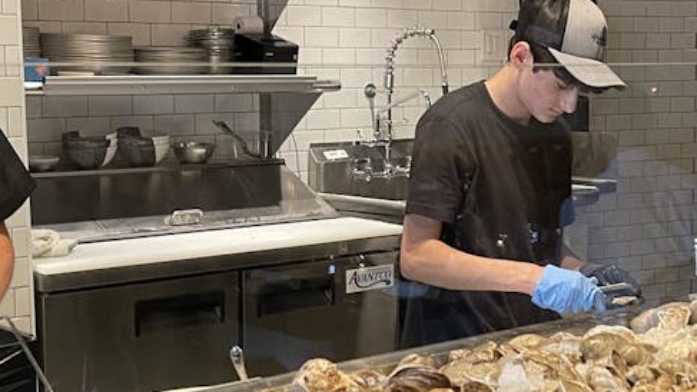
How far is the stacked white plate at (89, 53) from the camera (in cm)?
407.0
